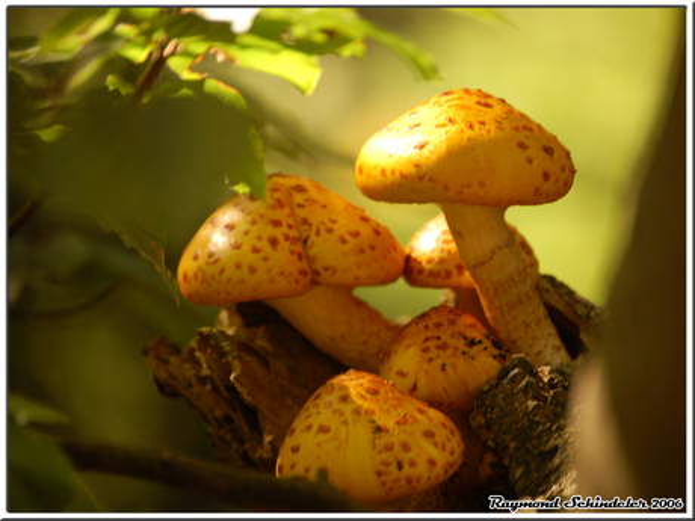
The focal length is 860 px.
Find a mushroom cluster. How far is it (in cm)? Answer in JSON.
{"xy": [355, 249], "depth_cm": 24.2}
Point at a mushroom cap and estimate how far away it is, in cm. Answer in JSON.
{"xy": [286, 246], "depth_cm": 23.8}
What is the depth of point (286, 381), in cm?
25.8
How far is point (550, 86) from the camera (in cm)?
37.8
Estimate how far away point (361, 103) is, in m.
0.353
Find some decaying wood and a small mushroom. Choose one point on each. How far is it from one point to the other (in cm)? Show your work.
Decaying wood: pixel (289, 370), depth ≈ 26.2 cm
Small mushroom: pixel (476, 198), depth ≈ 21.2 cm
Difference across the image ≈ 7.0 cm
Depth difference = 26.2 − 21.2 = 5.0 cm
Distance = √(difference across the image² + depth difference²) = √(7.0² + 5.0²) = 8.6 cm
